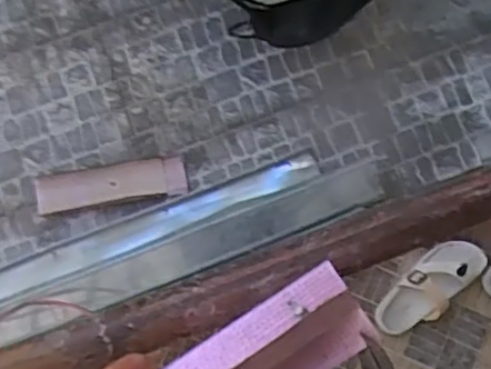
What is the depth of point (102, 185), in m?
1.302
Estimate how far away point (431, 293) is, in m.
1.227
